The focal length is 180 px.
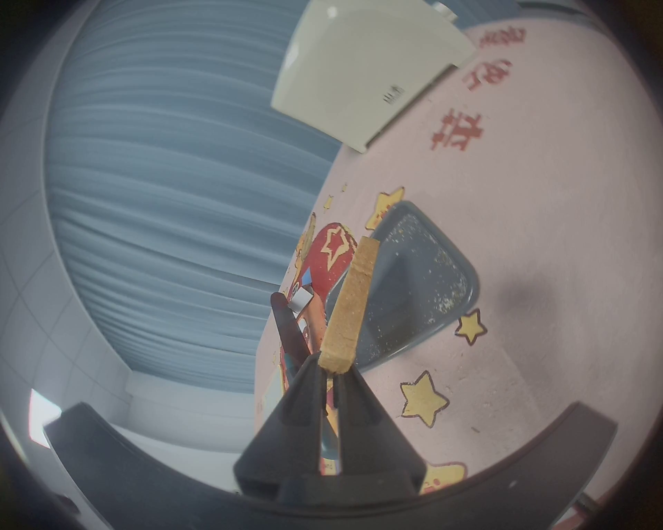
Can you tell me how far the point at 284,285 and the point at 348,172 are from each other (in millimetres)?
379

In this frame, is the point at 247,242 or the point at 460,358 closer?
the point at 460,358

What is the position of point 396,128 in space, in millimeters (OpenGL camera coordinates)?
(85, 176, -189)

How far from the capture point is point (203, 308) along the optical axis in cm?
125.0

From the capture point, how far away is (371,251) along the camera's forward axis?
4.37 inches

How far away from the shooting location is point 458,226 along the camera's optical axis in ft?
0.342

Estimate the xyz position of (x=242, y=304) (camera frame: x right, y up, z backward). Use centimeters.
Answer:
(-68.1, -30.5, -128.7)

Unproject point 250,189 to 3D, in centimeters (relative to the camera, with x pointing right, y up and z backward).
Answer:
(-40.2, 37.6, -81.5)

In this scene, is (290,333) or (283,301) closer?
(290,333)

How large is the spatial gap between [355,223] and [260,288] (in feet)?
3.693

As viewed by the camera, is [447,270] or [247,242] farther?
[247,242]

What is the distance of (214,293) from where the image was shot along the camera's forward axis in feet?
3.822

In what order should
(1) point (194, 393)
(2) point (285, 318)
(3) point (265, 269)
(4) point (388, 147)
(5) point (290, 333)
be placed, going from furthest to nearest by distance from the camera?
(1) point (194, 393)
(3) point (265, 269)
(2) point (285, 318)
(5) point (290, 333)
(4) point (388, 147)

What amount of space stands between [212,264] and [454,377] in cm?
122.0

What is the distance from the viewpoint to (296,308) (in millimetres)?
319

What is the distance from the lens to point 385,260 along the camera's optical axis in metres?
0.158

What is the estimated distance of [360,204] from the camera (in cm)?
23.6

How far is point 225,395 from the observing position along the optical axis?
8.372ft

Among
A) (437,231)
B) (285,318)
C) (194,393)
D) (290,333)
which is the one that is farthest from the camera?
(194,393)

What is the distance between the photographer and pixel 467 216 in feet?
0.325

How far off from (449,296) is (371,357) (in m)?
0.084

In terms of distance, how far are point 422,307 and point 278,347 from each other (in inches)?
17.18

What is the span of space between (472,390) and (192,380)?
3.678 metres
